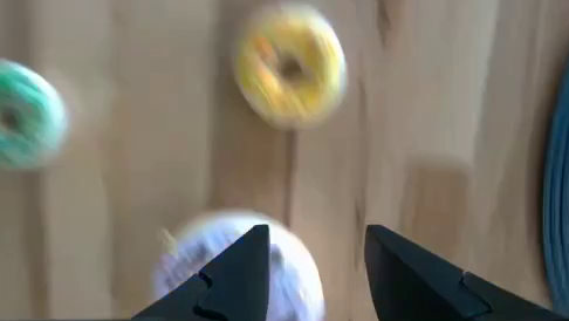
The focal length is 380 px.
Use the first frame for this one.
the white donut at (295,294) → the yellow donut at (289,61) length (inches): 4
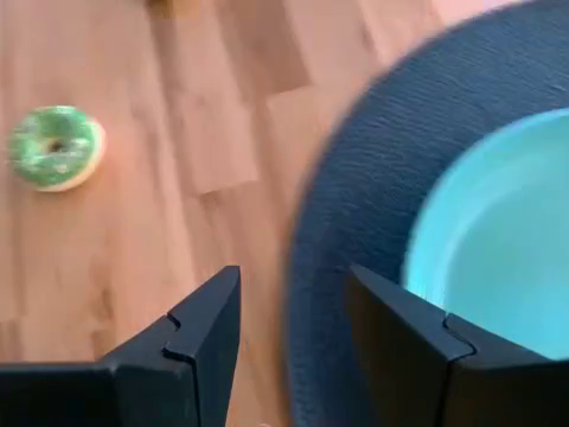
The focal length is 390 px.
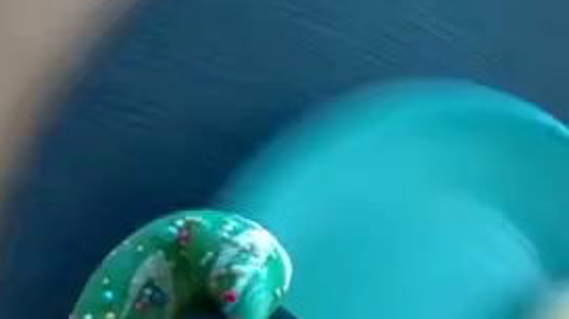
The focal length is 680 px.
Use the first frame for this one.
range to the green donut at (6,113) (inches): 7
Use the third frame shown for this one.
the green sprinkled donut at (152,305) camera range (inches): 4
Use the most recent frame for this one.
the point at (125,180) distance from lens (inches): 8
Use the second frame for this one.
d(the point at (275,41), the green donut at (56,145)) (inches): 6
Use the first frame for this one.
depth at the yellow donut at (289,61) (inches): 7
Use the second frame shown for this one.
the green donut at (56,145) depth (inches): 8
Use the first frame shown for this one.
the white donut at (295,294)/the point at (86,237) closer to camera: white donut at (295,294)
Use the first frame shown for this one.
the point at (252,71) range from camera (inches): 7
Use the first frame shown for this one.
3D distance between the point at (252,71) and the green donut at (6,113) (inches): 5
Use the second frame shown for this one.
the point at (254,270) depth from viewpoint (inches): 8
